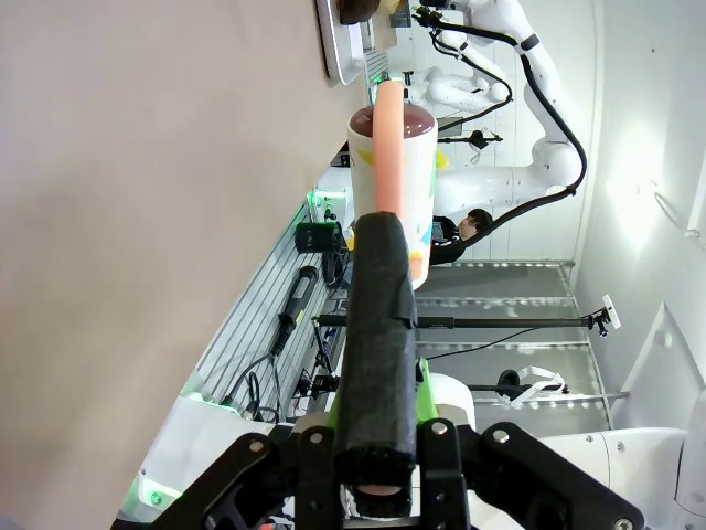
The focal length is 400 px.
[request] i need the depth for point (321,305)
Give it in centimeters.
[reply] ~116.2 centimeters
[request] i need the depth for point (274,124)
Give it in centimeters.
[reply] ~48.7 centimeters
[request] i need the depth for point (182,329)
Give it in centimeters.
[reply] ~32.2 centimeters
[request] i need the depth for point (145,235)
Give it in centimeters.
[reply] ~27.0 centimeters
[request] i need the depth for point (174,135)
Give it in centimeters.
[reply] ~29.4 centimeters
